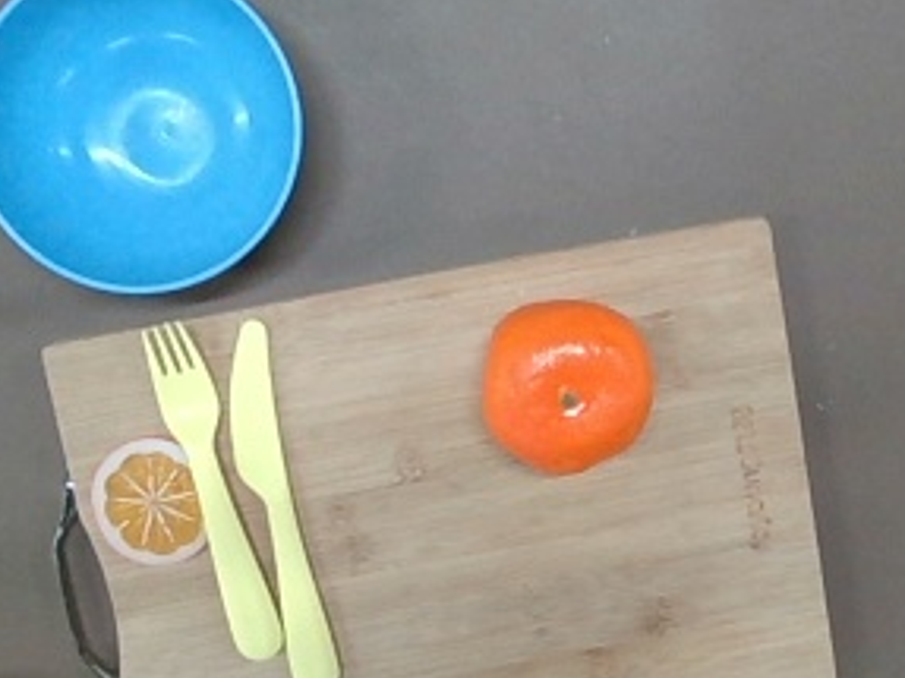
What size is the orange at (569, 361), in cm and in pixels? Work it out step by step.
True span ≈ 7.1 cm
Opposite edges: (569, 301), (569, 471)
Apparent span = 471 − 301 = 170 px
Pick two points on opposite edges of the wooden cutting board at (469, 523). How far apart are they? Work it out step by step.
True span ≈ 32.3 cm
Opposite edges: (108, 589), (803, 463)
Apparent span = √((803 − 108)² + (589 − 463)²) = 706 px
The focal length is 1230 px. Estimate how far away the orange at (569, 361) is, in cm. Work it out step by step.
Distance = focal length × true span / apparent span = 1230 × 7.1 / 170 = 51.4 cm
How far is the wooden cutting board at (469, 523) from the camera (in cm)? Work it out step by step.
Distance = focal length × true span / apparent span = 1230 × 32.3 / 706 = 56.3 cm
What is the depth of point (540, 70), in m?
0.551
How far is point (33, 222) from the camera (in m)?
0.501
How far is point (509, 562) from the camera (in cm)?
56.3
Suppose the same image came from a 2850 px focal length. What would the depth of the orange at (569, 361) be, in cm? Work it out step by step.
Distance = focal length × true span / apparent span = 2850 × 7.1 / 170 = 119.0 cm
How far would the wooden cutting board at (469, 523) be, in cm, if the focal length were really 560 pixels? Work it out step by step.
Distance = focal length × true span / apparent span = 560 × 32.3 / 706 = 25.6 cm
